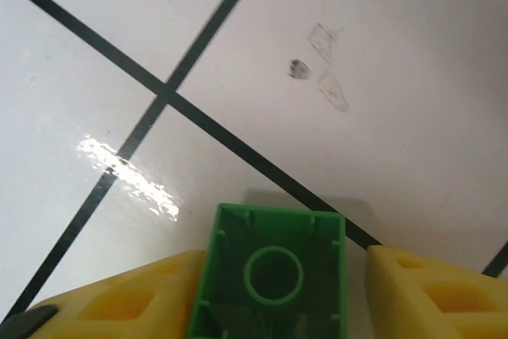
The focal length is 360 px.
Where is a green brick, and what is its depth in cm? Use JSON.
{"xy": [280, 277], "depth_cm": 9.4}
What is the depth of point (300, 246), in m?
0.09
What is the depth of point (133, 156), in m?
0.10
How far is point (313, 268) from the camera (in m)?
0.09
